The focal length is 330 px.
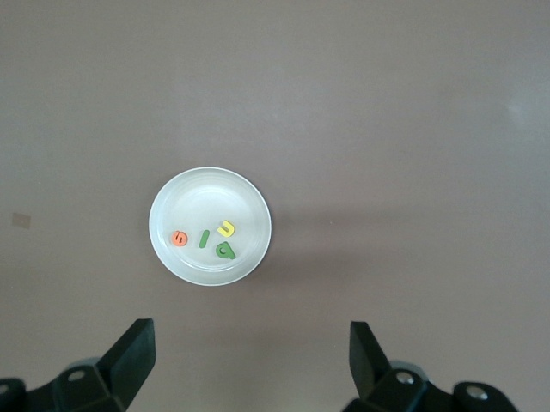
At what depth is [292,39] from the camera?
526 mm

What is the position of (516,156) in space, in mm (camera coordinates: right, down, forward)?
(405, -86, 556)

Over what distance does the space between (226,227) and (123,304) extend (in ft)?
0.764

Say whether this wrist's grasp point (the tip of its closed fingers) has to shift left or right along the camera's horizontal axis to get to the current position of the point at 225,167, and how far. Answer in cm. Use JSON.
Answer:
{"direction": "left", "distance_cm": 7.5}

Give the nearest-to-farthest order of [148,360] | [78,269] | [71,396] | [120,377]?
[71,396] < [120,377] < [148,360] < [78,269]

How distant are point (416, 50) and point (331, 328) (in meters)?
0.490

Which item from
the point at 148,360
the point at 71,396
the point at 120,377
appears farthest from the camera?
the point at 148,360

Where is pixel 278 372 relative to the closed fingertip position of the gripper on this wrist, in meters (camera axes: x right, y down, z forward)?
(0.012, 0.243, 0.440)

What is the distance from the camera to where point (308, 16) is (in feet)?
1.711

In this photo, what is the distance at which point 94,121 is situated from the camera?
54.0cm

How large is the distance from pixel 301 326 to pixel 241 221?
217 mm

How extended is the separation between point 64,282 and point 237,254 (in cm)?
31.1

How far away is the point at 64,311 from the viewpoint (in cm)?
58.5

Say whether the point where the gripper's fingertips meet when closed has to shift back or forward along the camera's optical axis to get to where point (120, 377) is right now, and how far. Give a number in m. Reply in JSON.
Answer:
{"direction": "back", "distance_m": 0.047}

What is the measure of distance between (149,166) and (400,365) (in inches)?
22.31

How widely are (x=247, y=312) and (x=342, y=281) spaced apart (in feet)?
0.574

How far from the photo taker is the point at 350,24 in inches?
20.62

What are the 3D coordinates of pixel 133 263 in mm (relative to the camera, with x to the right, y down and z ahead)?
(-249, 98, 575)

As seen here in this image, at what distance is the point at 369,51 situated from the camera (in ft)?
1.738

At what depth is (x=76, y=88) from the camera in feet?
1.747

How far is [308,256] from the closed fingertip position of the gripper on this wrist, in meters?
0.417

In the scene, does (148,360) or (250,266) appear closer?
(148,360)

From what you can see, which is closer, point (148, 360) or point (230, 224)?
point (148, 360)

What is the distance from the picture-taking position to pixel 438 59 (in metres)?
0.533

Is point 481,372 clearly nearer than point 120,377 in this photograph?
No

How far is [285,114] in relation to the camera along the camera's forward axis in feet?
1.778

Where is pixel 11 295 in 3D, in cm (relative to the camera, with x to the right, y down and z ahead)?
(-46.7, 15.6, 58.0)
